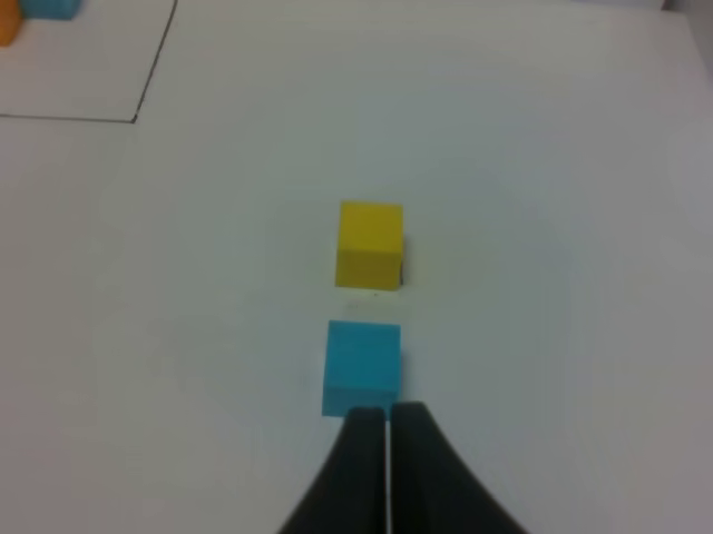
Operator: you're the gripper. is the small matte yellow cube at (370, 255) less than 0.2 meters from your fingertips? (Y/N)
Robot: N
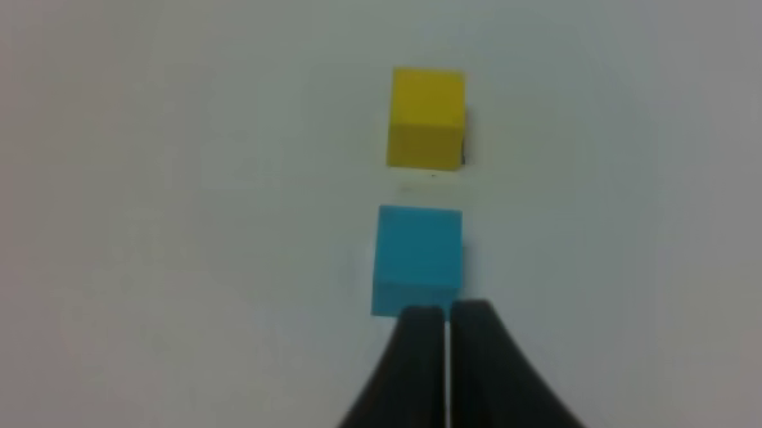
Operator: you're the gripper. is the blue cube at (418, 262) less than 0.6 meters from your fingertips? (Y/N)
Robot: Y
